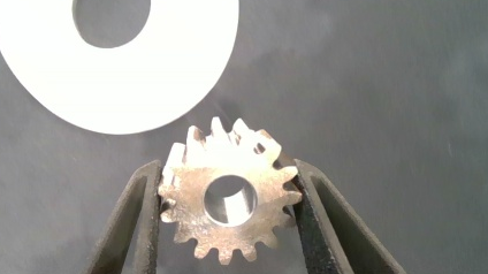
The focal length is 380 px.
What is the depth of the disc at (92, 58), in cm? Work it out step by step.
Real size ≈ 13.1 cm
Edges: (5, 58), (228, 58)
Size in the image = 228 - 5 = 223 px
Depth = focal length × real size / size in the image = 380 × 13.1 / 223 = 22.3 cm
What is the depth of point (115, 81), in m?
0.221
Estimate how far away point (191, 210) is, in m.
0.111
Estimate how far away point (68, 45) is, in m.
0.218
